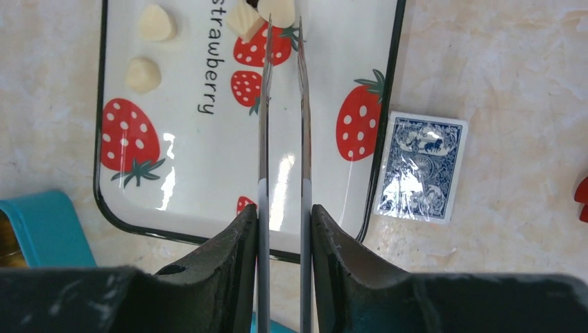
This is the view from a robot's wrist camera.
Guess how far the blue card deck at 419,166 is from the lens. 252 mm
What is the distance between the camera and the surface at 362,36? 260 mm
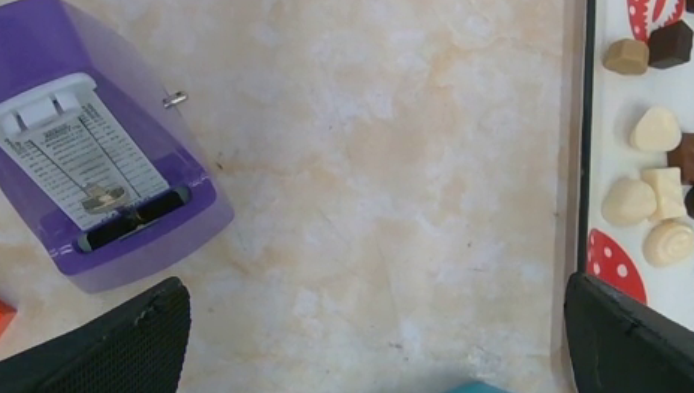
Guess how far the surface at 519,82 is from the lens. 424 mm
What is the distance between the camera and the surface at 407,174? 402 mm
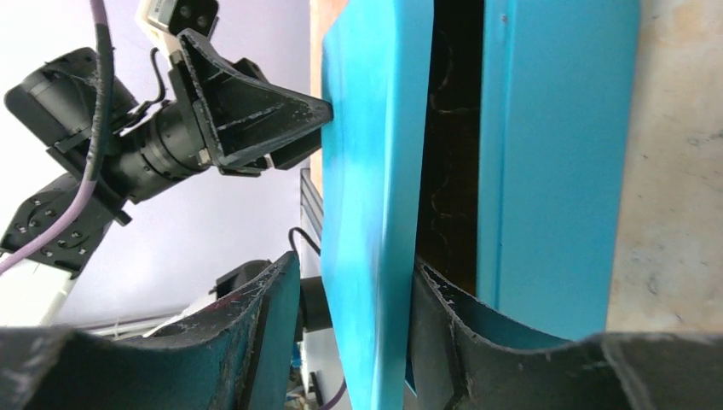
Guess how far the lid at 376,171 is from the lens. 121 mm
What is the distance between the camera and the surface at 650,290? 127 mm
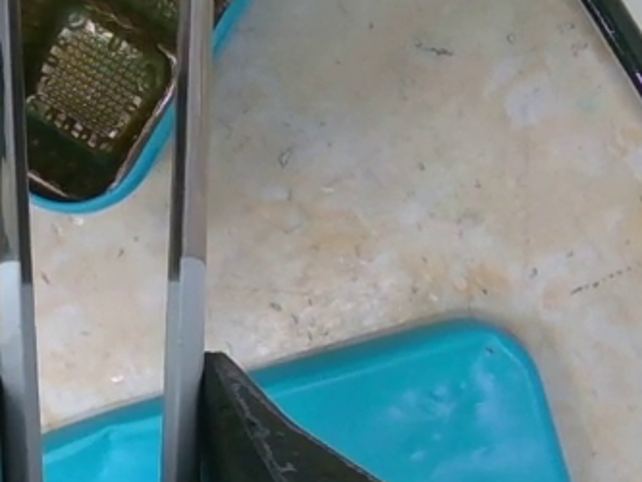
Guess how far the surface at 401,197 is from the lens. 264 mm
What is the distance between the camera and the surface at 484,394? 273 mm
